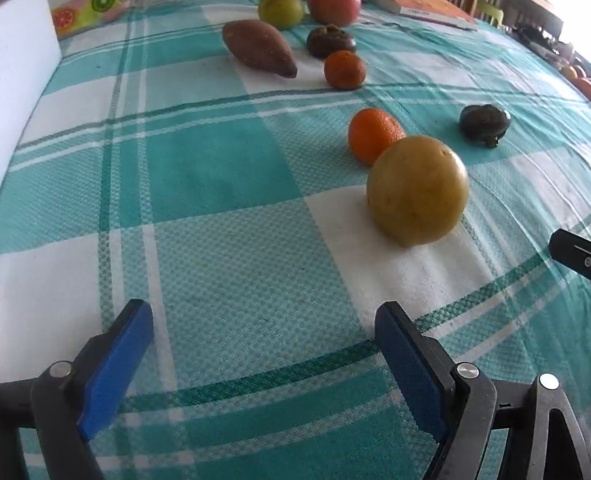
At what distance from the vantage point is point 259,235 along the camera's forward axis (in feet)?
0.46

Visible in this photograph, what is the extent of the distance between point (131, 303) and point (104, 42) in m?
0.33

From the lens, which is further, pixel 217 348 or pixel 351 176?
pixel 351 176

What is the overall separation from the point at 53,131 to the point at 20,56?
83 millimetres

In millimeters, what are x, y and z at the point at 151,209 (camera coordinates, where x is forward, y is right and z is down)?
(141, -68, -14)

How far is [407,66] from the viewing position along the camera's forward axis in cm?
27.0

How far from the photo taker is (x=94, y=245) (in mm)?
126

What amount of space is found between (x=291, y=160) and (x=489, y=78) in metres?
0.31

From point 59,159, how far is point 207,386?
0.530 feet

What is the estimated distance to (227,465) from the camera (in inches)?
3.44

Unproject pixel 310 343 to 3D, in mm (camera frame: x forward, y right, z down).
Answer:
(117, 6, 39)

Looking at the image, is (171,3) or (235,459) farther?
(171,3)

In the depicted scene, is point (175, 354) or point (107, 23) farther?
point (107, 23)

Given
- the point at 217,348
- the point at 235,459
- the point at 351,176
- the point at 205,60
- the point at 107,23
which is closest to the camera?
the point at 235,459

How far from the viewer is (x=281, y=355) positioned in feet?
0.37

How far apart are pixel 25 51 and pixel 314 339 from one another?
0.30 m

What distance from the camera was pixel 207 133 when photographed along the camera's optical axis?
177 mm

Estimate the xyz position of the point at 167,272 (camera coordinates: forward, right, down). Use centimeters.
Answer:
(12.5, -5.3, 1.4)

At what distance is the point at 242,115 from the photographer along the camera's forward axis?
189mm

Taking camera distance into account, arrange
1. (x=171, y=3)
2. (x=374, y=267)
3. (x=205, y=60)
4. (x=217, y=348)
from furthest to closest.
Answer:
(x=171, y=3)
(x=205, y=60)
(x=374, y=267)
(x=217, y=348)

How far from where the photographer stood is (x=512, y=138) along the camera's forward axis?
8.93 inches

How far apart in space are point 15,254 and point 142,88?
15.5 cm

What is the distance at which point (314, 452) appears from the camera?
3.67 inches
